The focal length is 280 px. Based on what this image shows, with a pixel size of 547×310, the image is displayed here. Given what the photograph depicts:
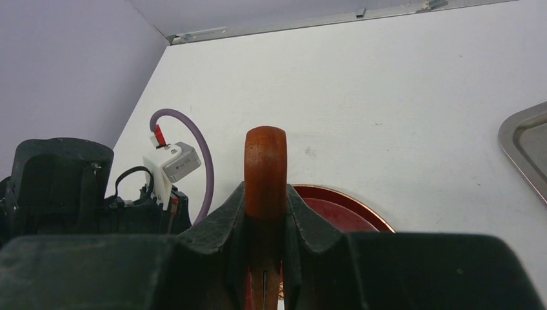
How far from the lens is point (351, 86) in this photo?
0.439m

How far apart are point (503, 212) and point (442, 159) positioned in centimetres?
7.9

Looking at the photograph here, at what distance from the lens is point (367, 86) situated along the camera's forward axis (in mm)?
426

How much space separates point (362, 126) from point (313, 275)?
0.366 metres

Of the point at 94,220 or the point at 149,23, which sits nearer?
the point at 94,220

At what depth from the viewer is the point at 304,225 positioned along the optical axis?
3.52 inches

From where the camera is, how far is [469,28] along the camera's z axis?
0.397 meters

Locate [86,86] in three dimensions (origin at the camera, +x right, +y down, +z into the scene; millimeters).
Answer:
(-424, -155, 635)

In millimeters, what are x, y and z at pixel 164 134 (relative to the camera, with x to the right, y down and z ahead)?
(-226, -42, 589)

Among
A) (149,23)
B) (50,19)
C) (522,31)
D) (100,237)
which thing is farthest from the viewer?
(149,23)

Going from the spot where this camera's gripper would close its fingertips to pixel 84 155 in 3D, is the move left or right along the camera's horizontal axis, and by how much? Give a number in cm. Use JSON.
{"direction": "left", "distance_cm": 16.2}

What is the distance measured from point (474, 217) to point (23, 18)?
0.798 metres

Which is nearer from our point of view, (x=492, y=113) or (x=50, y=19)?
(x=492, y=113)

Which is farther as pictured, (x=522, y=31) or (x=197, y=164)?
(x=522, y=31)

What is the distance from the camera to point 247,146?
0.326ft

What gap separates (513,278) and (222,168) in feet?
1.508

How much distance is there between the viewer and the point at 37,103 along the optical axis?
1.842 feet

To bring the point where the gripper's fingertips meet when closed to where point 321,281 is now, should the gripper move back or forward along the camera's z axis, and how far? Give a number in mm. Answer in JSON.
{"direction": "back", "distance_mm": 96}

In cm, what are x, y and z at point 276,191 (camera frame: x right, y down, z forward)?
(0.2, 1.3, 10.0)

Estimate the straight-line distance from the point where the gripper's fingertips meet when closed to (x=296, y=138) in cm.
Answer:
29.6

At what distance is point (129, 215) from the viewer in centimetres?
29.8

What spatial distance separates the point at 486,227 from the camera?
28.7 centimetres

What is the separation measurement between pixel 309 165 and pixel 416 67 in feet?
0.691

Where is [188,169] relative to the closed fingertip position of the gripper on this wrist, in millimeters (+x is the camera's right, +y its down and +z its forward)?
(-90, -1, 167)

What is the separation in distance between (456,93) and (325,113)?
0.175 meters

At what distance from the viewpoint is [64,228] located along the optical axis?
0.806ft

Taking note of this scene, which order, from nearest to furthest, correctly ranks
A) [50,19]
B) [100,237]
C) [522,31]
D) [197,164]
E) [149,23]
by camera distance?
[100,237] < [197,164] < [522,31] < [50,19] < [149,23]
